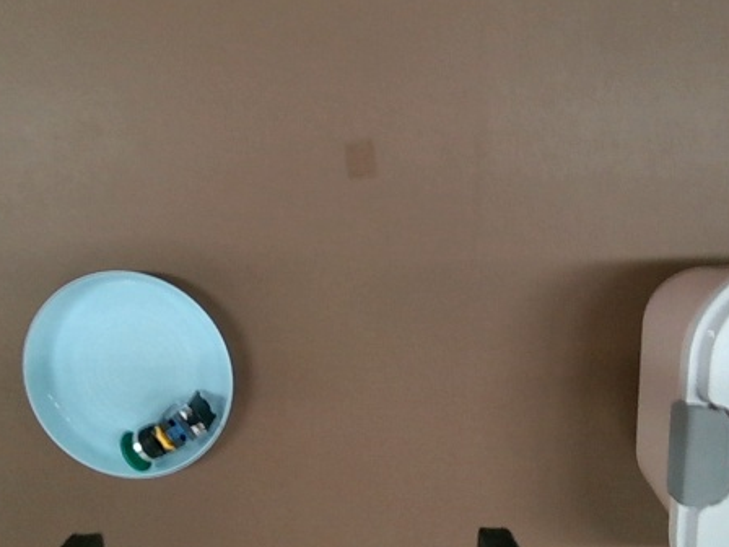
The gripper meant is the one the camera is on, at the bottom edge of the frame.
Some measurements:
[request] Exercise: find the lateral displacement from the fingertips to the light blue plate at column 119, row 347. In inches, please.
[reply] It comes to 7.1 inches to the left.
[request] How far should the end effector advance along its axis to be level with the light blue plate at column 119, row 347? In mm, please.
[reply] Still 388 millimeters.
